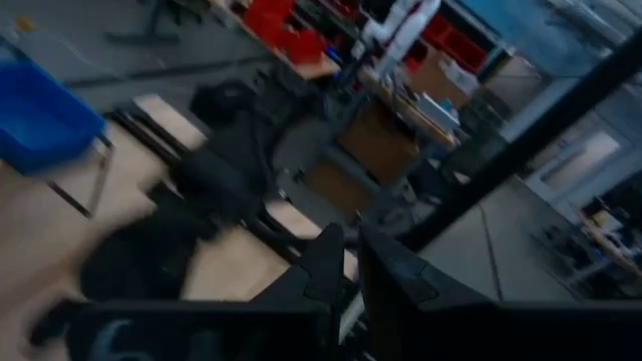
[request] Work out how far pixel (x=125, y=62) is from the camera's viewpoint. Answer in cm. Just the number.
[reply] 246.6
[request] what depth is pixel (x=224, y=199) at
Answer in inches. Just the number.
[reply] 12.4
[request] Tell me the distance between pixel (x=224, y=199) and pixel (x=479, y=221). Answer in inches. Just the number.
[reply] 200.5
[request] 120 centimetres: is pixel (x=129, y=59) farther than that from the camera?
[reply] yes
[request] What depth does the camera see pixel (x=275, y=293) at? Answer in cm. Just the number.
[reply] 6.2
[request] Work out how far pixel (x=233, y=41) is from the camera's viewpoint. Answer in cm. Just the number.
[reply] 391.0
